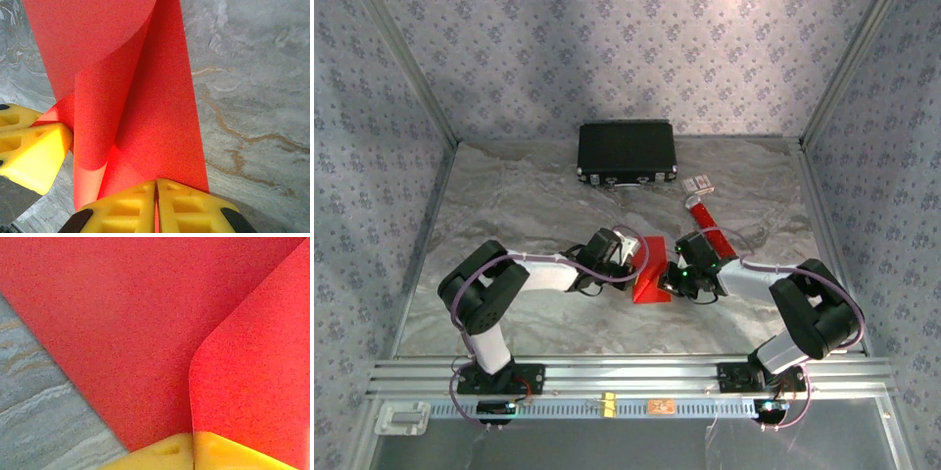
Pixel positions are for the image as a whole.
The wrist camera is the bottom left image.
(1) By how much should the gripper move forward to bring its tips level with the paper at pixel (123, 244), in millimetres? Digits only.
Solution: 30
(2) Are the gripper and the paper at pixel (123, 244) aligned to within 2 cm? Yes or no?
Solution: no
